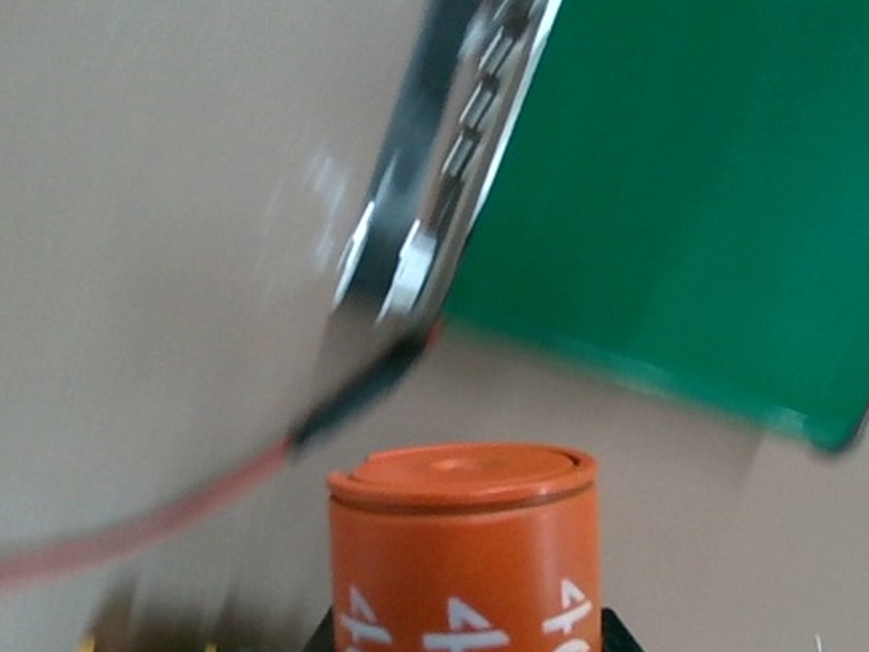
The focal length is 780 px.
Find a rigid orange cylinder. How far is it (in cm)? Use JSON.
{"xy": [467, 628], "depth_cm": 10.8}
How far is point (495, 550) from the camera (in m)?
0.11
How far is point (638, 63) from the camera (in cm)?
21.0
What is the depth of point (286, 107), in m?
0.25
